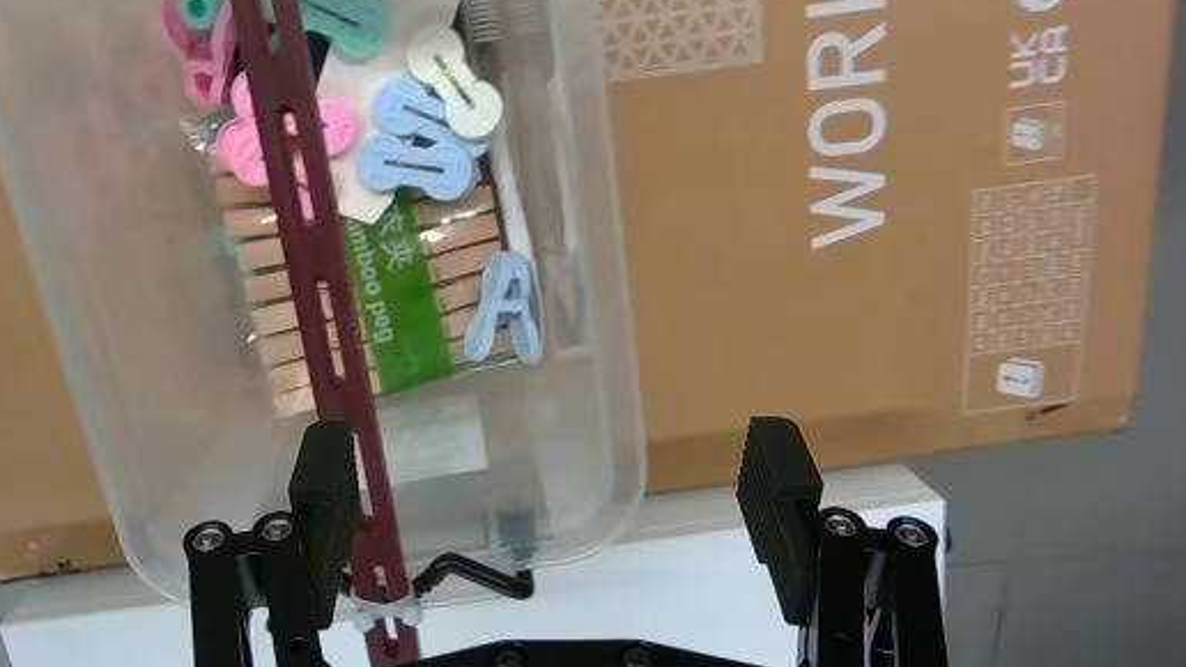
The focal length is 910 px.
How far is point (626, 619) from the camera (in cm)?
48.3
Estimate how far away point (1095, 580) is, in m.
1.104
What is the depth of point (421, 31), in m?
0.387
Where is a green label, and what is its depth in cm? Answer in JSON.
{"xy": [396, 307], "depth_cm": 42.6}
